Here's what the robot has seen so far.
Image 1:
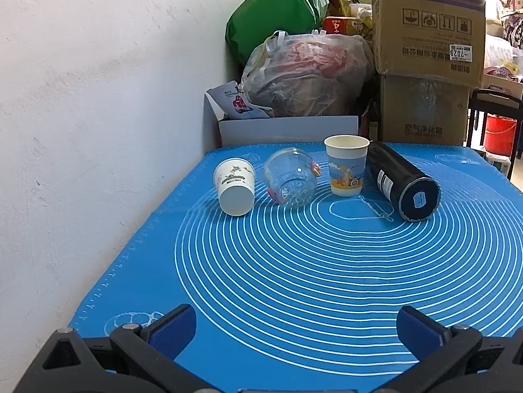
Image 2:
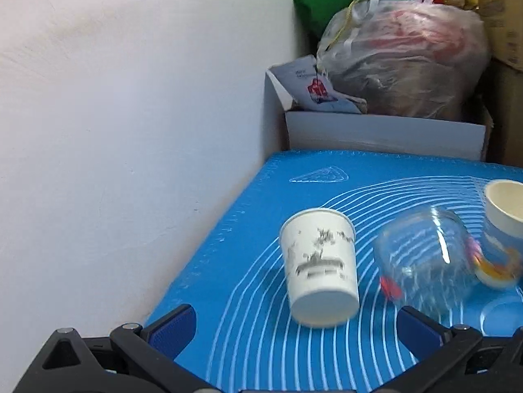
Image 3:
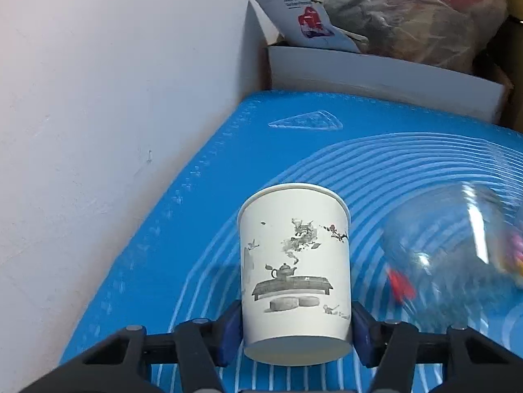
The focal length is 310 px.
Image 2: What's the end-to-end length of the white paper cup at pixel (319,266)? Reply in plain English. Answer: Approximately 9.8 centimeters.
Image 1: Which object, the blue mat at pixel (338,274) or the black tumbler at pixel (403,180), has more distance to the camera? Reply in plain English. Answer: The farther one is the black tumbler.
